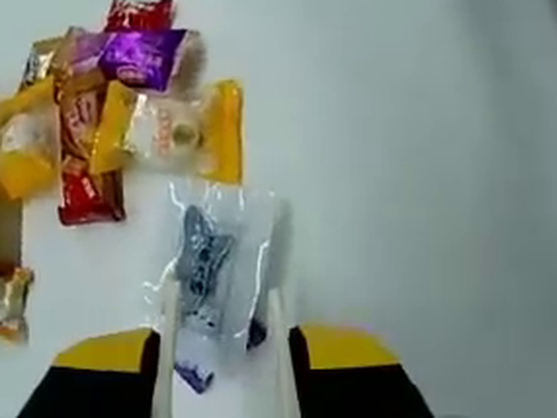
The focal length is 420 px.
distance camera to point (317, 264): 0.18 m.
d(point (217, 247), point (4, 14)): 0.25 m.
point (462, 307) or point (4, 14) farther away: Point (4, 14).
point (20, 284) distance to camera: 0.19 m.
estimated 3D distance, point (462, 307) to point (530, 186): 0.07 m.
